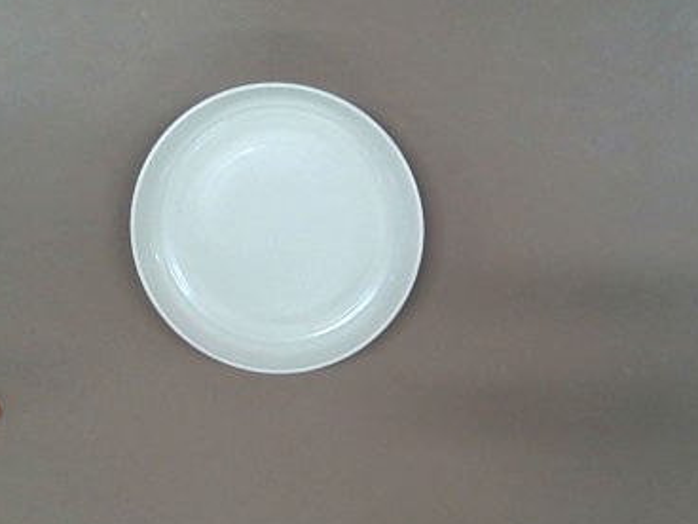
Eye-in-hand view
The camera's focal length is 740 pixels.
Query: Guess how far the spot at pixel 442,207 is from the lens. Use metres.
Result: The spot at pixel 442,207 sits about 0.523 metres away.
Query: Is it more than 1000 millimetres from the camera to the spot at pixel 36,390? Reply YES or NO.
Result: NO
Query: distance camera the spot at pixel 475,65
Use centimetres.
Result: Estimated at 50.5 centimetres.
